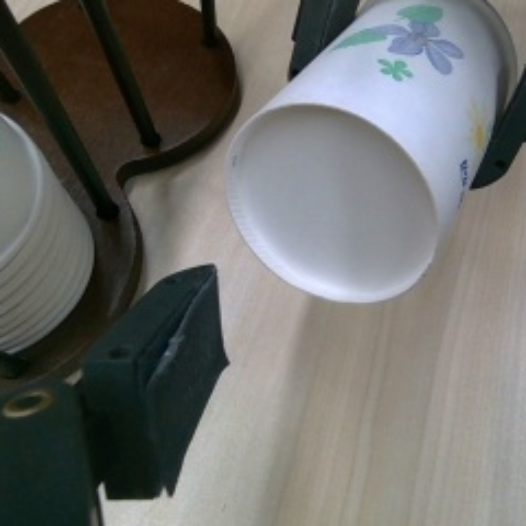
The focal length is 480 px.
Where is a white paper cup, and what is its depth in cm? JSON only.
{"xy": [356, 154], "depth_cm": 10.1}
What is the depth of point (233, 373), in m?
0.175
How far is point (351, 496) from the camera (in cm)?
16.2
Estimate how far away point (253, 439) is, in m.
0.167
